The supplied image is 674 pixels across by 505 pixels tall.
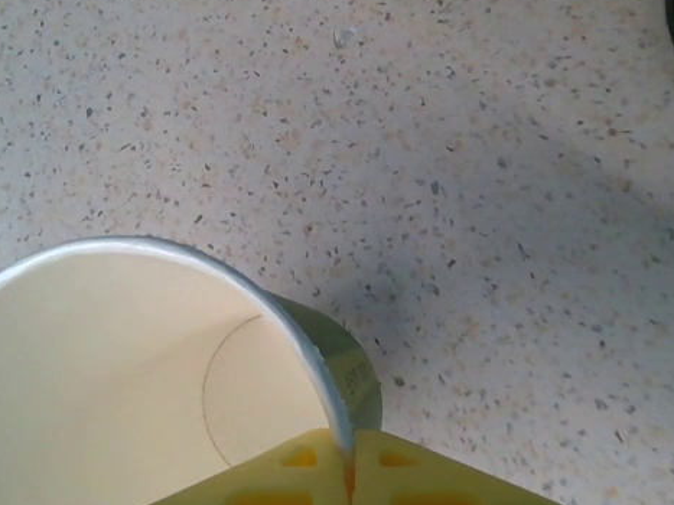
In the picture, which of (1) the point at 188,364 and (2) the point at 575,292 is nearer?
(1) the point at 188,364

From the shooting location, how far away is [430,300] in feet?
0.695

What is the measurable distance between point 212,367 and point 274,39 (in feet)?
0.446

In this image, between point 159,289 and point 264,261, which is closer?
point 159,289

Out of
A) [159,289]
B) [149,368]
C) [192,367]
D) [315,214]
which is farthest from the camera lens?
[315,214]

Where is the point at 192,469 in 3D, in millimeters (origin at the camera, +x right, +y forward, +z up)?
(-44, 173, -67)

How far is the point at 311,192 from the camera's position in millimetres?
225

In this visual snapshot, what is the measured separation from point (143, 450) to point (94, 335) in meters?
0.046

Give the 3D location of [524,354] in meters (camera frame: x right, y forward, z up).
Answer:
(0.068, 0.203, -0.037)

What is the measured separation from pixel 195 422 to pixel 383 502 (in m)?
0.129

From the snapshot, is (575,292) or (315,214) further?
(315,214)

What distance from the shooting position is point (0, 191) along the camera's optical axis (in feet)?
0.837

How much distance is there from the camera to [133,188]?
241mm

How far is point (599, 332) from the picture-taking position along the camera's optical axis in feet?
0.652

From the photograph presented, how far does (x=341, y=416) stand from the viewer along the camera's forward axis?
0.083 meters

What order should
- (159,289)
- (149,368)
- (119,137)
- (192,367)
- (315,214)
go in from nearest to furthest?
1. (159,289)
2. (149,368)
3. (192,367)
4. (315,214)
5. (119,137)

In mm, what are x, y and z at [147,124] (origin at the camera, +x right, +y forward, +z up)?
(-81, 243, 55)

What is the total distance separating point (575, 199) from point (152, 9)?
0.195 metres

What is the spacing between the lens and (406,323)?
213 millimetres

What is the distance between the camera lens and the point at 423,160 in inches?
8.56

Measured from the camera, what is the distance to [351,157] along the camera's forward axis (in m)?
0.223

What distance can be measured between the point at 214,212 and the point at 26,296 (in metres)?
0.132

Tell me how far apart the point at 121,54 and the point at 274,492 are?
0.758 ft
